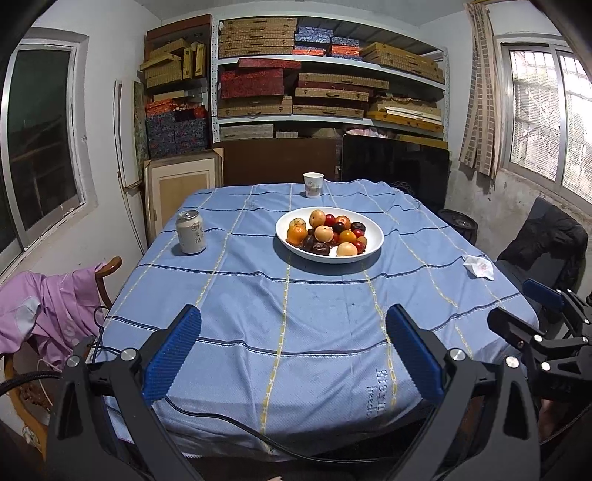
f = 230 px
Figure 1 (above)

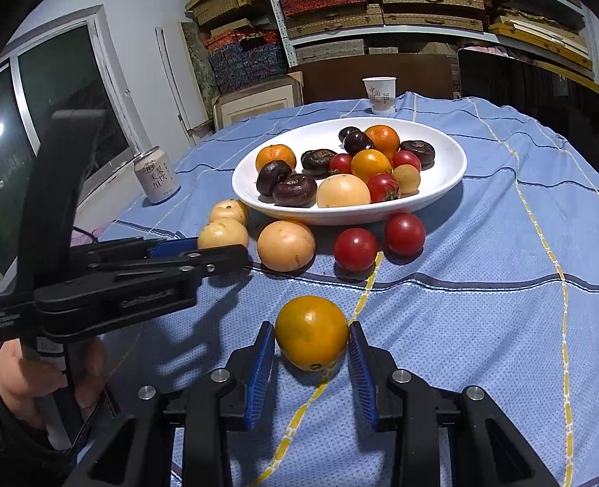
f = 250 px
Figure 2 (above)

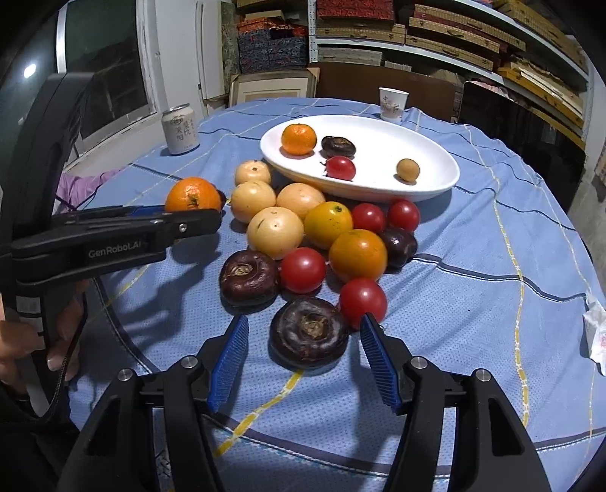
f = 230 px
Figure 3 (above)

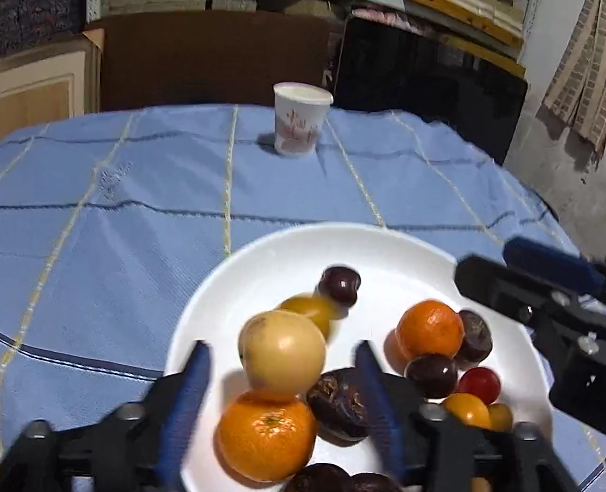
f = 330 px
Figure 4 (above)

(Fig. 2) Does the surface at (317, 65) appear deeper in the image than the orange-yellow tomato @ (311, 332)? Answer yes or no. Yes.
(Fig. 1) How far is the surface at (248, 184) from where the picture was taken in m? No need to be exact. ~1.6 m.
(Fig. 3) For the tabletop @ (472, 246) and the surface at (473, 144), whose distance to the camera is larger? The surface at (473, 144).
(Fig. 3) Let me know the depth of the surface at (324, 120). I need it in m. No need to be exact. ~0.3 m.
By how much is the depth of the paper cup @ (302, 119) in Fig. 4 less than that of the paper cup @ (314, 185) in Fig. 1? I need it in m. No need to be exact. 0.4 m.
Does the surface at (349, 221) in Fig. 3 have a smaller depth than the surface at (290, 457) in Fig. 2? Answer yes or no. No.
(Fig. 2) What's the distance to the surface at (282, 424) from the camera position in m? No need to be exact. ~0.1 m.
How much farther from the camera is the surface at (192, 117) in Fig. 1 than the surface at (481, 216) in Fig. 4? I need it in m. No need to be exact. 1.1 m.
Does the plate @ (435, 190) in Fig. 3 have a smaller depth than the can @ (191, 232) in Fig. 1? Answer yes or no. Yes.
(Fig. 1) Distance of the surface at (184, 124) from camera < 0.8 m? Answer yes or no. No.
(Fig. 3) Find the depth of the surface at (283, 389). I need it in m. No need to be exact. ~0.1 m.
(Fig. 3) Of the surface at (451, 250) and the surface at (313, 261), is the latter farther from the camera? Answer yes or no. No.
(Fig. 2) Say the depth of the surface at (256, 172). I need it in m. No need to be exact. ~0.3 m.
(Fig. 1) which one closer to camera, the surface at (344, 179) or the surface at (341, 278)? The surface at (341, 278).
